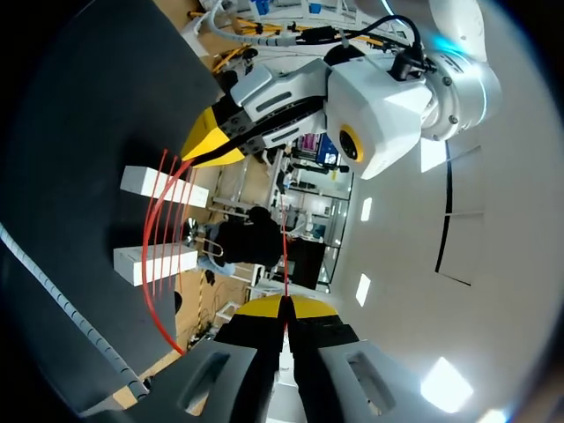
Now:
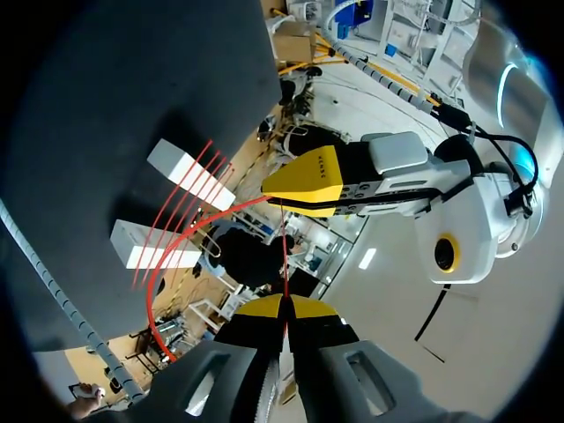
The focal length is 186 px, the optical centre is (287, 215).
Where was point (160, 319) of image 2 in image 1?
[195, 337]
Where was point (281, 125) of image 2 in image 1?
hidden
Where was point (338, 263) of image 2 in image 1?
[342, 224]
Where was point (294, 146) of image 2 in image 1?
hidden
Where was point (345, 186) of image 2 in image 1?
[220, 126]
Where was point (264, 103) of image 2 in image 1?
[206, 100]
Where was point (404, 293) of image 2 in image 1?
[410, 230]
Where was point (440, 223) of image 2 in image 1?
[335, 121]
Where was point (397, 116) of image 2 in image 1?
hidden
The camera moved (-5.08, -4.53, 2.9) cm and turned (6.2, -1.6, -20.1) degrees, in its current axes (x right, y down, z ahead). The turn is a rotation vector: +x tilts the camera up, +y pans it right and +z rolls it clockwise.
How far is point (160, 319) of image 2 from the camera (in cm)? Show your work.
Same point in image 1: (195, 337)
Lens distortion: too large to triangulate
Depth ~ 188.5 cm
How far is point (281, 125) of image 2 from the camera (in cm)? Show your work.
Same point in image 1: hidden, so can't triangulate
Depth ~ 232.9 cm
